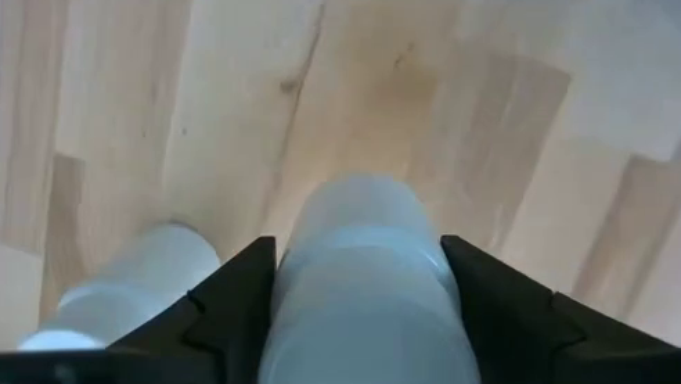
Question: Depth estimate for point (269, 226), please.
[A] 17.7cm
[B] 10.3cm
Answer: A

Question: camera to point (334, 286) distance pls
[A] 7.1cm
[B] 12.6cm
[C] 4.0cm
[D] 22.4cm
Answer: A

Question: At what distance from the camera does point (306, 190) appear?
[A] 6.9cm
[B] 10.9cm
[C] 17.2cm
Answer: C

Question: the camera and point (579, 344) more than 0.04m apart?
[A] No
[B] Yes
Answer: B

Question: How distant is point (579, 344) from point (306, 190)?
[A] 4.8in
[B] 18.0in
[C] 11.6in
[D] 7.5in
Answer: A

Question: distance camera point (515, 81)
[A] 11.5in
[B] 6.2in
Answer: B

